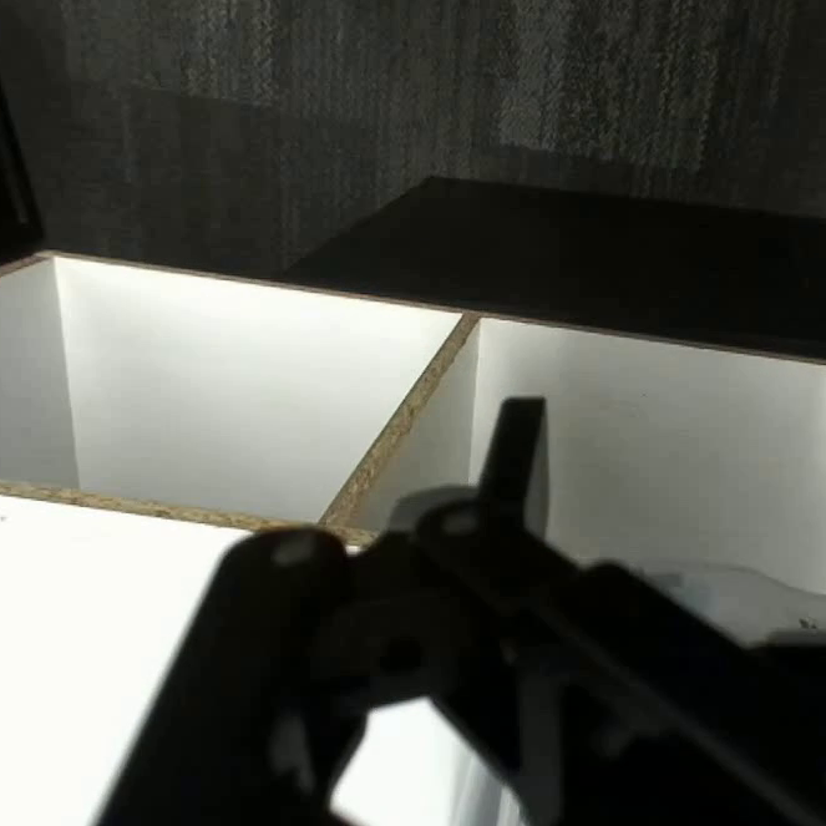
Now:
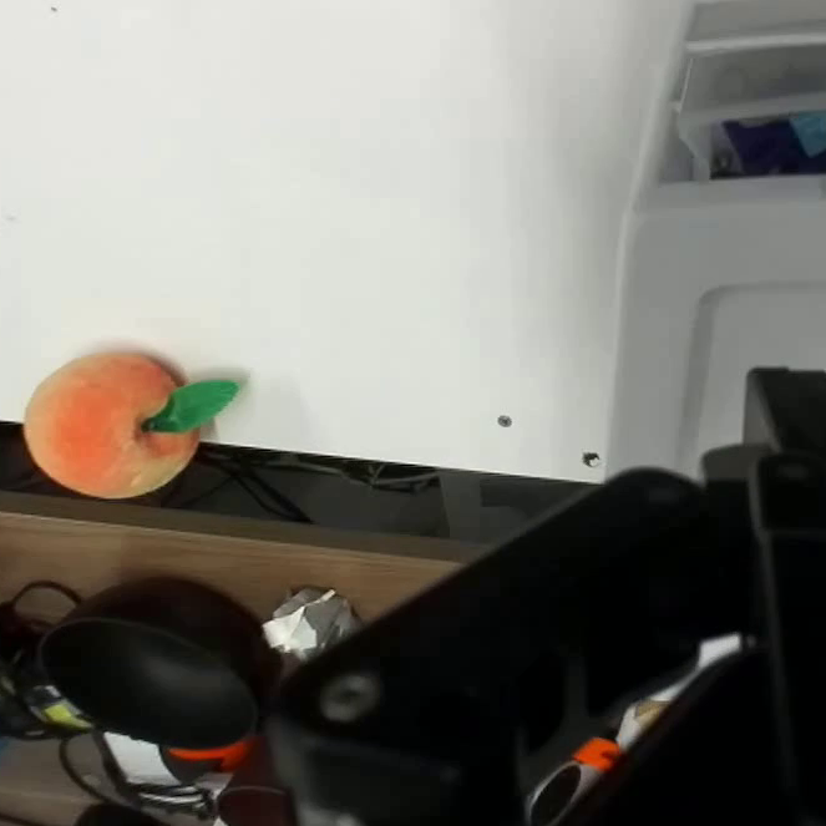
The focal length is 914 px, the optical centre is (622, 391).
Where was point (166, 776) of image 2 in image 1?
out of view
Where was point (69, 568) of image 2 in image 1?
out of view
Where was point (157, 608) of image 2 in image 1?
out of view
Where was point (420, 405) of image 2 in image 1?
out of view
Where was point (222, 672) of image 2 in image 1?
out of view
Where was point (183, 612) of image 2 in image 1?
out of view
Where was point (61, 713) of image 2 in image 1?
out of view
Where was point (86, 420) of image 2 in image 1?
out of view
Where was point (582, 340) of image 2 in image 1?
out of view
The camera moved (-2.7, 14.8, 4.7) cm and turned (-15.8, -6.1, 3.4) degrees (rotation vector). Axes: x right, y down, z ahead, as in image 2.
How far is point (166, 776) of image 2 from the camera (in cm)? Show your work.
Match in image 1: out of view, so can't triangulate
Depth by eye ≈ 81.3 cm
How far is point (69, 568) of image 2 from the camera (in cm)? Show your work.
Match in image 1: out of view, so can't triangulate
Depth by eye ≈ 73.4 cm
